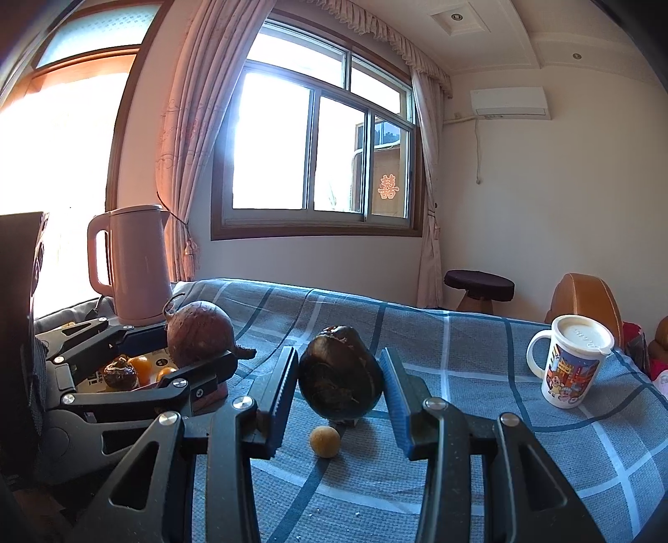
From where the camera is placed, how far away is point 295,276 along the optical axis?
4.915ft

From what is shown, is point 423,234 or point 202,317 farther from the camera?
point 423,234

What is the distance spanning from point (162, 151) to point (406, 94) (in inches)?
90.89

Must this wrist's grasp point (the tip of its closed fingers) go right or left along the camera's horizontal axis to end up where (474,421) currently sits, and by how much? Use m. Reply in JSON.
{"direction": "right", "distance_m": 0.045}

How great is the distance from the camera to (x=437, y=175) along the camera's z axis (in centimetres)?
211.0

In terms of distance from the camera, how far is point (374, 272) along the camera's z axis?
6.445 feet

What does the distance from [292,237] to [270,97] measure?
2.963 feet

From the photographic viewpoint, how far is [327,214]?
1.63 metres

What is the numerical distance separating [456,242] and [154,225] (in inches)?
97.62

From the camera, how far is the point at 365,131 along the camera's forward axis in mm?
1706

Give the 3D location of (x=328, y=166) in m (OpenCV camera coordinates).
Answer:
(-0.054, -0.823, 1.613)

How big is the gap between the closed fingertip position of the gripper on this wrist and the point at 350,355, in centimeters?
2.6

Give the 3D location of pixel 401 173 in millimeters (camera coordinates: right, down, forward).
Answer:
(589, -1045, 2134)

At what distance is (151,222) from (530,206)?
2.52 m

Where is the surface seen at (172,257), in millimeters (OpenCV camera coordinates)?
(-715, -129, 943)

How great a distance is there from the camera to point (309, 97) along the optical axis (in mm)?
1343

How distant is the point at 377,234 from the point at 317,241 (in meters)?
0.56

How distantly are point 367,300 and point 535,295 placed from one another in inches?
86.70

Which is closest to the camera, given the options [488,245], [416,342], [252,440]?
[252,440]

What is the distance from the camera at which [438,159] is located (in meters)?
2.07

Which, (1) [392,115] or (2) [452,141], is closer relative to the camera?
(1) [392,115]

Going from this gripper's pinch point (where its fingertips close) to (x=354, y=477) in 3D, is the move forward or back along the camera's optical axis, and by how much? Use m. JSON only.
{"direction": "forward", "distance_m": 0.035}

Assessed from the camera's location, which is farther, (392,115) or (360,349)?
(392,115)

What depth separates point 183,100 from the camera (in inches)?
29.67

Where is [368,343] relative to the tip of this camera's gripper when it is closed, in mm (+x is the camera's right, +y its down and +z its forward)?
(45, 45, 238)

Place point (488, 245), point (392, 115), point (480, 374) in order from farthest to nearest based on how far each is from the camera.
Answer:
point (488, 245), point (392, 115), point (480, 374)

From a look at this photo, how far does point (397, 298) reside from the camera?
7.343 ft
